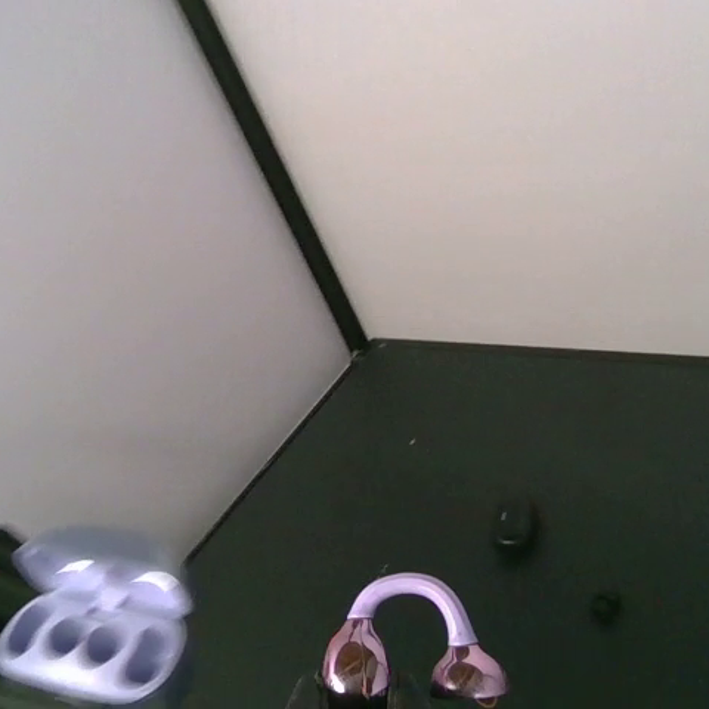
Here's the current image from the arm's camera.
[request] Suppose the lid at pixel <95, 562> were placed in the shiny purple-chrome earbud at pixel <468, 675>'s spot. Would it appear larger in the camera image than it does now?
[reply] Yes.
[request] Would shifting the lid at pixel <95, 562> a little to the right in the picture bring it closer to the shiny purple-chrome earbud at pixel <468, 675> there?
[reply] Yes.
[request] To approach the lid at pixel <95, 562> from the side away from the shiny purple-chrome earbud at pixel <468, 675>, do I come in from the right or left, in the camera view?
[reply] Left.
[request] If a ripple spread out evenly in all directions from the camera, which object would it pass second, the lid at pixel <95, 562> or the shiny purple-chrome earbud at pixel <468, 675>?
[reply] The lid.
